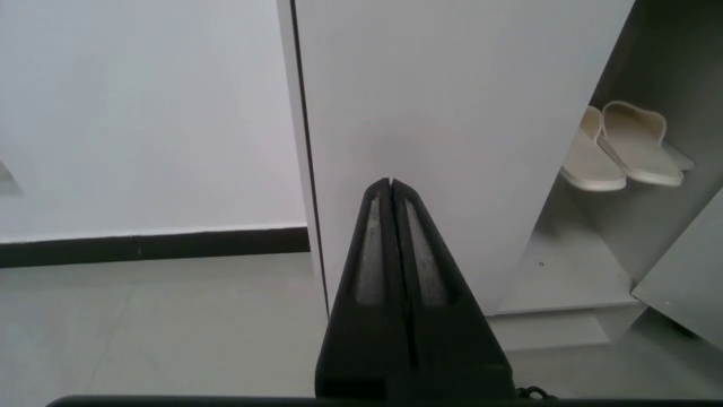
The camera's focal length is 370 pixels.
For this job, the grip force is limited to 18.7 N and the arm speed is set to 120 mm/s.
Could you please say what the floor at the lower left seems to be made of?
Smooth, glossy tile
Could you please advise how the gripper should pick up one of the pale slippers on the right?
Please pinch it gently by the edge of its upper strap and lift it slowly clear of the shelf.
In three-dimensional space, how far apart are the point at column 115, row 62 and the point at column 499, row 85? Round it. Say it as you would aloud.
forty-seven centimetres
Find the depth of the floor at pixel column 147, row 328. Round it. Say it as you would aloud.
sixty centimetres
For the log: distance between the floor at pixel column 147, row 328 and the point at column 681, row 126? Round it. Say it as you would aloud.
seventy-nine centimetres
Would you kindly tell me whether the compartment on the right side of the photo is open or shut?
It is open, with its inside in view.
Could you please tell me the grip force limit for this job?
The grip force limit is 18.7 N.
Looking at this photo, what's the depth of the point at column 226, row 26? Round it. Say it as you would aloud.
forty-five centimetres
